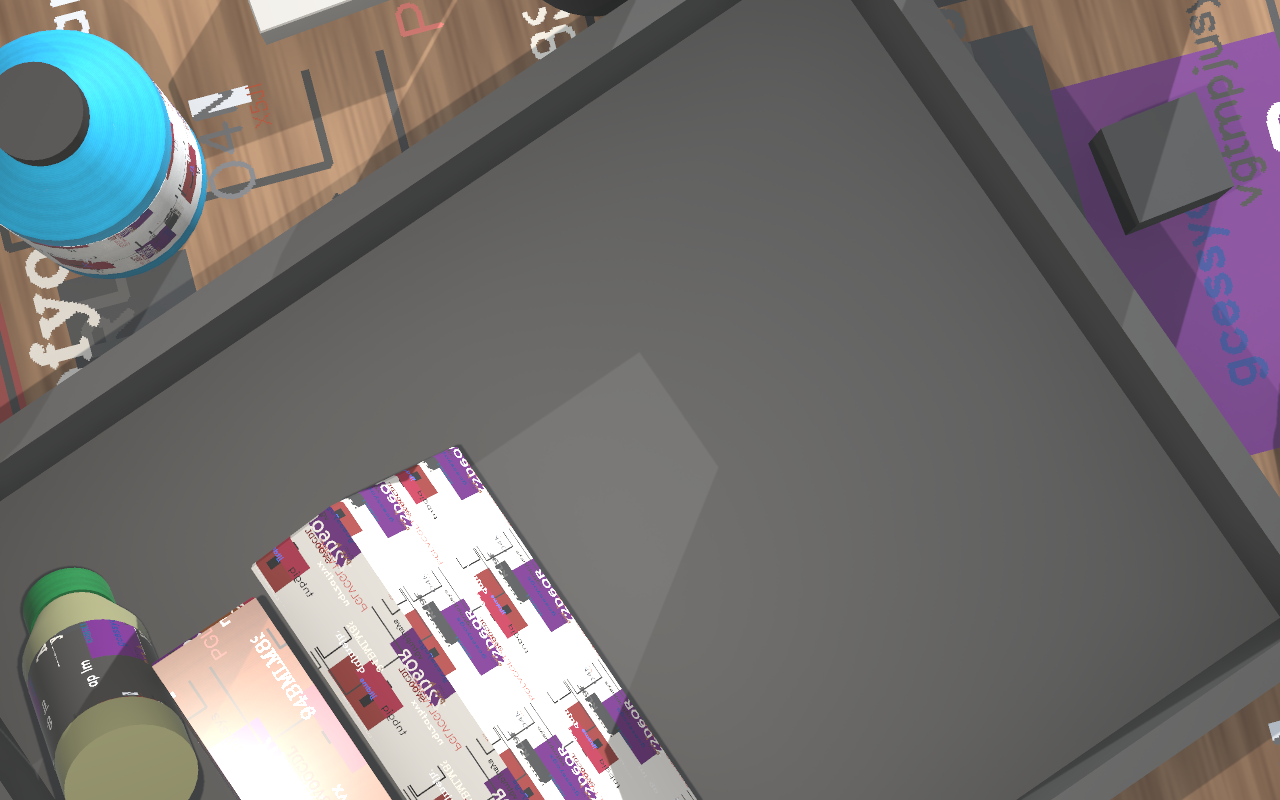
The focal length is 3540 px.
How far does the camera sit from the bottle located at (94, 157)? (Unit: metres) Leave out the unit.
1.09
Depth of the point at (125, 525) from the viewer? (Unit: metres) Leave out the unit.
1.21
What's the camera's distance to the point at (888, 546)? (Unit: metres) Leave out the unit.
1.21
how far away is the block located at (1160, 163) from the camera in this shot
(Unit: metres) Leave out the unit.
1.19
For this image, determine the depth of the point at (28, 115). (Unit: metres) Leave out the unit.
1.07
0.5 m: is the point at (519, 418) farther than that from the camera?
yes
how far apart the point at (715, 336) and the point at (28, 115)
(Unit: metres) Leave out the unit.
0.26
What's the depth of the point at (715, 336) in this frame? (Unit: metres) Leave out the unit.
1.22
